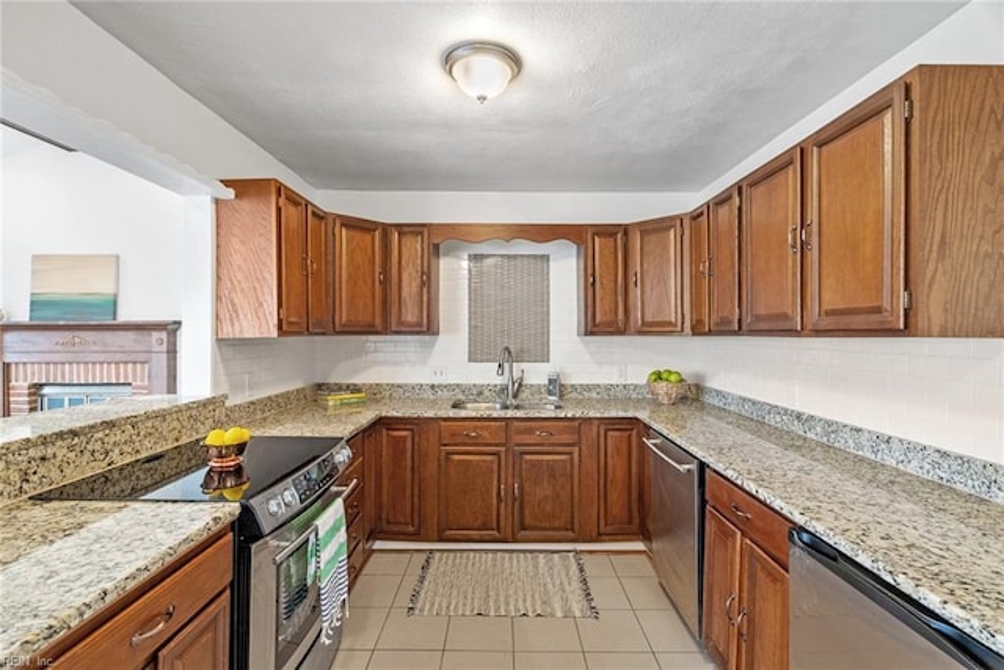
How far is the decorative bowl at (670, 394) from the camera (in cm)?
337.8
